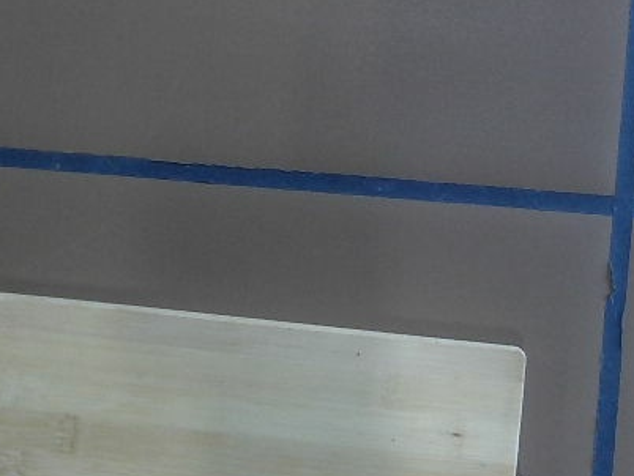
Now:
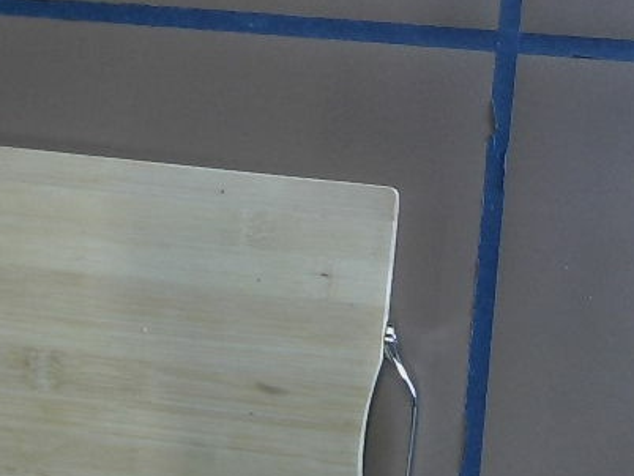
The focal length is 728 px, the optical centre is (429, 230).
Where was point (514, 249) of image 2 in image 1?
[633, 405]
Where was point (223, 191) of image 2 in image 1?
[357, 352]
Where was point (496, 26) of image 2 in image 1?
[612, 191]
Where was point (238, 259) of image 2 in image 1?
[373, 418]
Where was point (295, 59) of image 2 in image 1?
[422, 222]
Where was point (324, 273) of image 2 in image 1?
[456, 433]
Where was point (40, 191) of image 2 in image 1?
[180, 352]
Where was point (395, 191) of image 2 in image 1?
[522, 353]
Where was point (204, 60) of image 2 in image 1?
[335, 223]
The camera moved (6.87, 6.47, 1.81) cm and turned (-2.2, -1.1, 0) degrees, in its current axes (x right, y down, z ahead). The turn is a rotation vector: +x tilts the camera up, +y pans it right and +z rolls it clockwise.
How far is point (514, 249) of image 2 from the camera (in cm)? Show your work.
In image 1: (633, 405)
Lens distortion: small
With the camera's turn undone = (633, 405) rotated by (2.2, 1.1, 0) degrees = (646, 377)
Parallax in x = 646 - 514 = 132 px
Pixels from centre = 646 - 429 = 217 px
Depth = (focal length * move right - pixels from centre * move ahead) / parallax = (728 * 6.87 - 217 * 1.81) / 132 = (5001.36 - 392.77) / 132 = 4608.59 / 132 = 34.9 cm
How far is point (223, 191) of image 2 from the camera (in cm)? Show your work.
In image 1: (357, 352)
Lens distortion: small
With the camera's turn undone = (357, 352) rotated by (2.2, 1.1, 0) degrees = (371, 323)
Parallax in x = 371 - 223 = 148 px
Pixels from centre = 371 - 429 = -58 px
Depth = (focal length * move right - pixels from centre * move ahead) / parallax = (728 * 6.87 - (-58) * 1.81) / 148 = (5001.36 - (-104.98)) / 148 = 5106.34 / 148 = 34.5 cm
